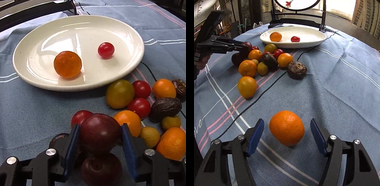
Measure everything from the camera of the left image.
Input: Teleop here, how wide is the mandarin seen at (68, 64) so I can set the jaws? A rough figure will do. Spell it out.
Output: four centimetres
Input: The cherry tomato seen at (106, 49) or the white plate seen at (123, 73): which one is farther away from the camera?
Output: the cherry tomato
